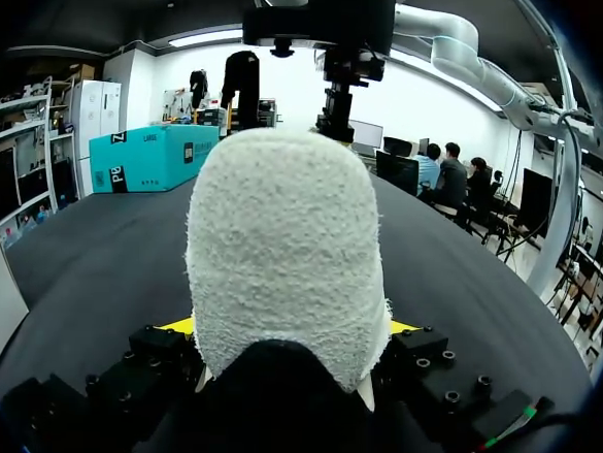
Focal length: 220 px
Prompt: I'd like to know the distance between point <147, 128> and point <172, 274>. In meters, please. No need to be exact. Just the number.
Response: 0.39

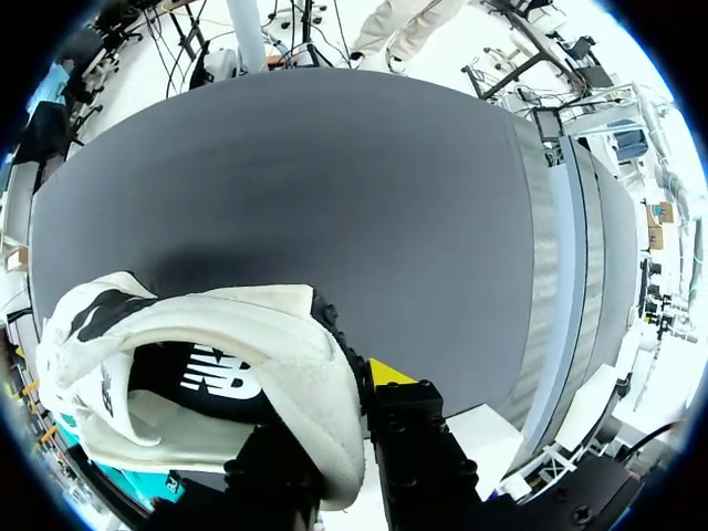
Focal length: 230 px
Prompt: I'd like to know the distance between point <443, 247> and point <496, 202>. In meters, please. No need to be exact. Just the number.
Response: 0.16

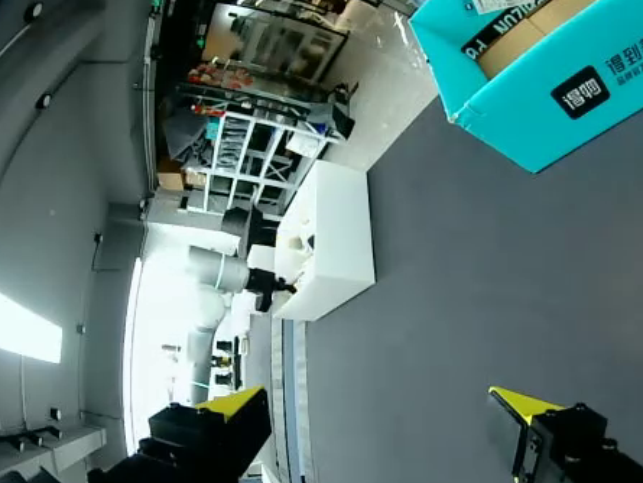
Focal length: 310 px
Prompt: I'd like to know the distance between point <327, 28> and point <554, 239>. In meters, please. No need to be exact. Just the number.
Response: 5.20

